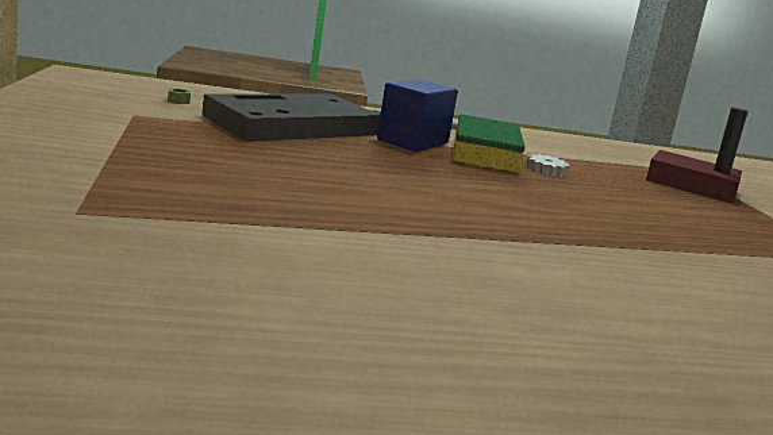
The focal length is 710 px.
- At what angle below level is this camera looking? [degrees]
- 20 degrees.
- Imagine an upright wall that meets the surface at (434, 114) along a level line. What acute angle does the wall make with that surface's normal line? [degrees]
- 90 degrees.
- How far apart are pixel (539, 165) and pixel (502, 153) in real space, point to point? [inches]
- 1.7 inches.
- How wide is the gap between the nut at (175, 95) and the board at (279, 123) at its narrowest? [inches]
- 1.6 inches.
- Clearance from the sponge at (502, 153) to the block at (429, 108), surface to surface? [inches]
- 0.2 inches.
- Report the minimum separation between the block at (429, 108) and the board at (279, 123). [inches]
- 0.3 inches.
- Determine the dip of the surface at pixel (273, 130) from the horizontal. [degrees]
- 90 degrees.
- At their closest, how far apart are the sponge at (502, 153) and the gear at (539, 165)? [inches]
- 0.3 inches.
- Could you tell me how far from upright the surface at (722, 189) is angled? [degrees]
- 0 degrees.
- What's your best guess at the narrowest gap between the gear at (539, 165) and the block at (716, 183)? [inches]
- 3.2 inches.
